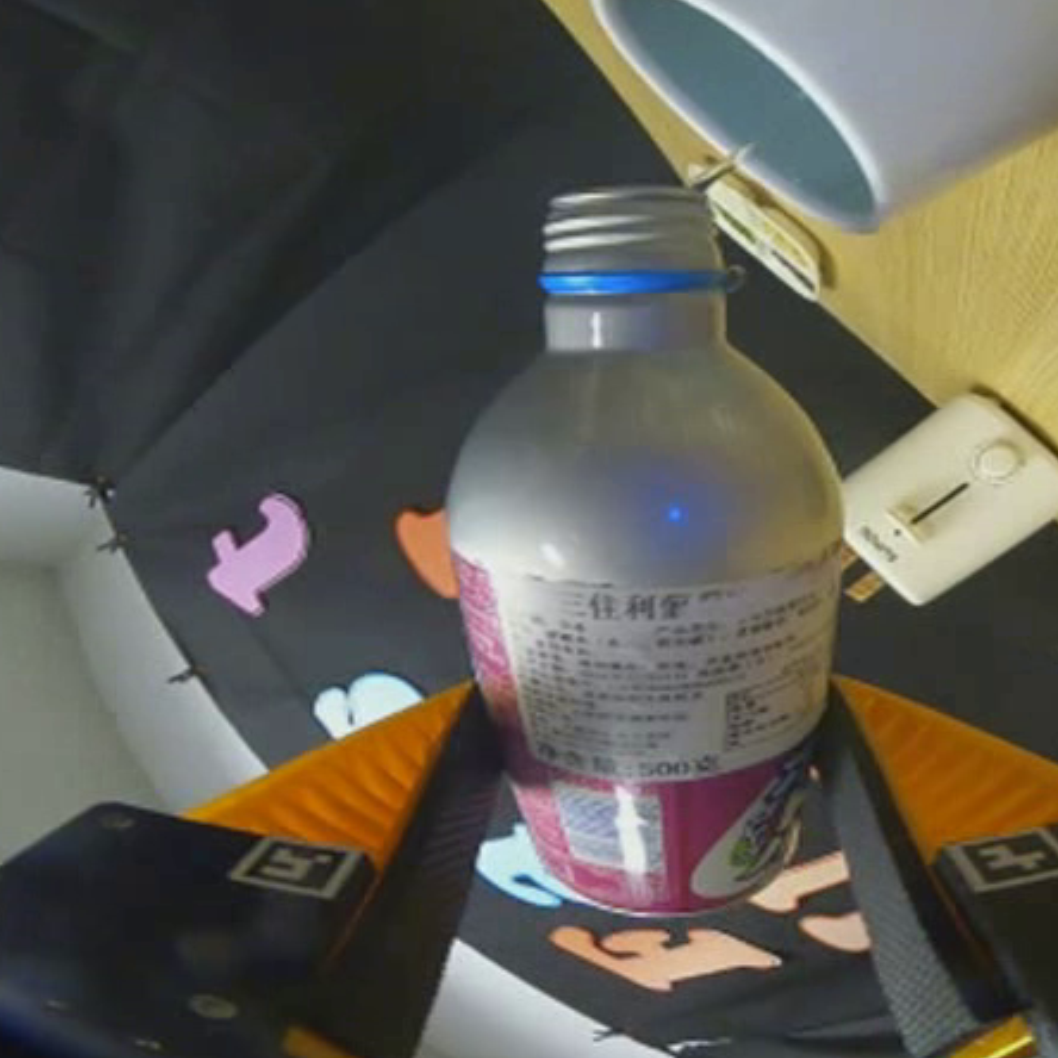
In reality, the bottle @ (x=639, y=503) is 5.6 cm wide.
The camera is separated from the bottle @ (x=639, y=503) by 9.8 cm.
